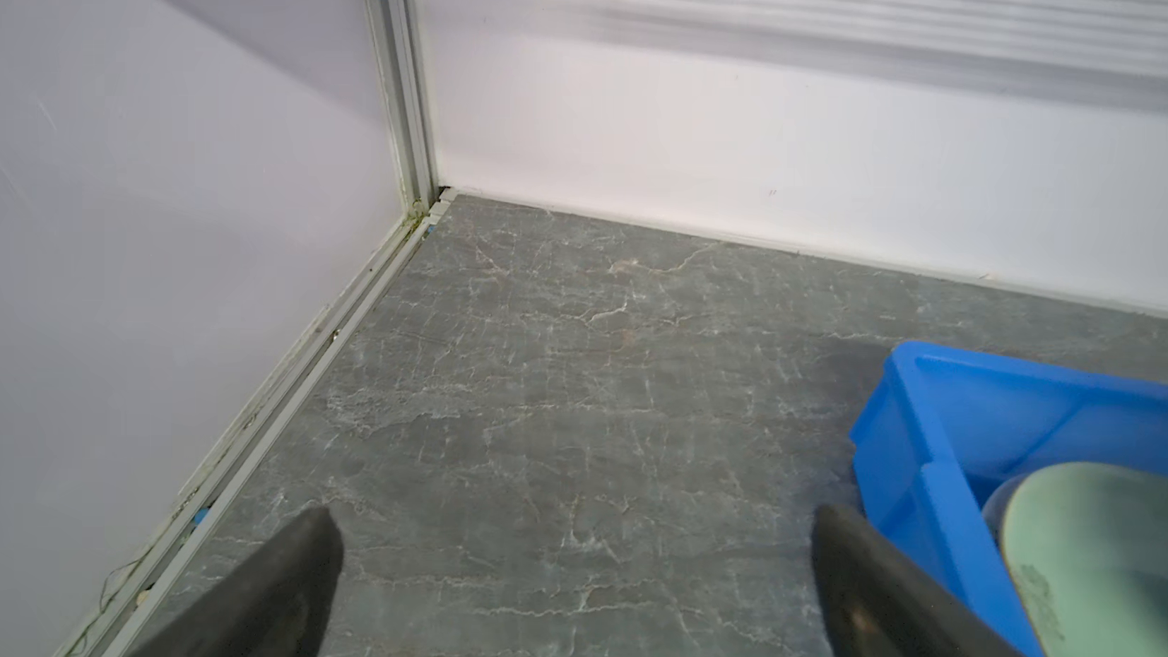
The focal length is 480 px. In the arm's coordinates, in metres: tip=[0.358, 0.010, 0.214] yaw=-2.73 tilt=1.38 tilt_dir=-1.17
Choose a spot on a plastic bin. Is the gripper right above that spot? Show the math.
Plastic bin: at (969, 419)
Going straight down, the gripper lands: below the picture
Error right in the picture ~ 0.260 m
Error up in the picture ~ 0.132 m
Picture right, in the arm's axes = (cos(yaw), sin(yaw)) = (cos(-2.73), sin(-2.73)) = (-0.916, -0.400)
Picture up, in the arm's axes = (-sin(yaw), cos(yaw)) = (0.400, -0.916)
Move = error right * picture right + error up * picture up = 0.260 * (-0.916, -0.400) + 0.132 * (0.400, -0.916) = (-0.185, -0.225) m
Target = tip + move = (0.358, 0.010) + (-0.185, -0.225) = (0.173, -0.215) m
Length of the move = sqrt((-0.185)**2 + (-0.225)**2) = 0.291 m
Lined up (within 0.02 m)? 0.291 >= 0.02, so no
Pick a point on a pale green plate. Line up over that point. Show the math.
Pale green plate: at (1096, 520)
Going straight down, the gripper lands: below the picture
Error right in the picture ~ 0.309 m
Error up in the picture ~ 0.083 m
Picture right, in the arm's axes = (cos(yaw), sin(yaw)) = (cos(-2.73), sin(-2.73)) = (-0.916, -0.400)
Picture up, in the arm's axes = (-sin(yaw), cos(yaw)) = (0.400, -0.916)
Move = error right * picture right + error up * picture up = 0.309 * (-0.916, -0.400) + 0.083 * (0.400, -0.916) = (-0.250, -0.200) m
Target = tip + move = (0.358, 0.010) + (-0.250, -0.200) = (0.108, -0.190) m
Length of the move = sqrt((-0.250)**2 + (-0.200)**2) = 0.320 m
Lined up before moving (within 0.02 m)? 0.320 >= 0.02, so no
